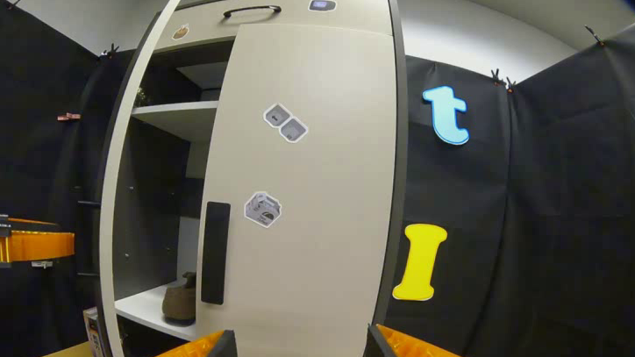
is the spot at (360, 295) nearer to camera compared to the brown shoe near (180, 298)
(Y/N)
Y.
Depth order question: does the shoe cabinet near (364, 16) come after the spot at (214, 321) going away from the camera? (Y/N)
Y.
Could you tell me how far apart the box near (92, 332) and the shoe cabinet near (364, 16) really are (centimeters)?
About 97.2 cm apart.
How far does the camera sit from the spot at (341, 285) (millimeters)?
334 mm from the camera.
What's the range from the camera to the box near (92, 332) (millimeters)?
I'd say 396 mm.
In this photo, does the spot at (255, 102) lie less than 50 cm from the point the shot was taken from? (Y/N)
Y.
